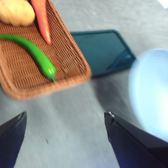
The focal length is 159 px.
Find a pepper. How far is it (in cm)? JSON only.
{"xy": [39, 56], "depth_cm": 36.0}
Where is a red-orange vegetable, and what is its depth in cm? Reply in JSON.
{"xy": [41, 21], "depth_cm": 40.3}
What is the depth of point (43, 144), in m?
0.31
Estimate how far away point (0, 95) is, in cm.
32.7
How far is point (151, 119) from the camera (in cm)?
33.0
